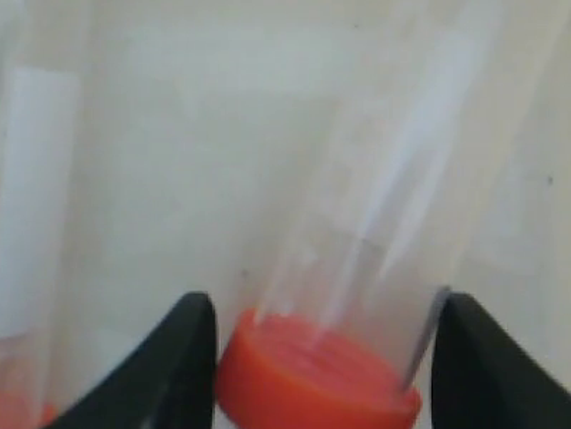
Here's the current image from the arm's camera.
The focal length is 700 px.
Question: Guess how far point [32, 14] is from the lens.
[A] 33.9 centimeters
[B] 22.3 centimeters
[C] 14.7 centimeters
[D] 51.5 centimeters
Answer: C

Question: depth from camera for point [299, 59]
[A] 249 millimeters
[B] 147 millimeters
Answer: B

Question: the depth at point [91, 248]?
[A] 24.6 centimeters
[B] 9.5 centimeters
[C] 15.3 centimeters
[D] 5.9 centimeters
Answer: C

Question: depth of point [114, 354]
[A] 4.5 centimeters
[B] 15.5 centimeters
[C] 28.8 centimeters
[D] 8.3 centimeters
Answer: B

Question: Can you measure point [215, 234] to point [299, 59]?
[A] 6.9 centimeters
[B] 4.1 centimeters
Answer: B

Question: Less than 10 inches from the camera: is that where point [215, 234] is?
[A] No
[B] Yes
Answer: B

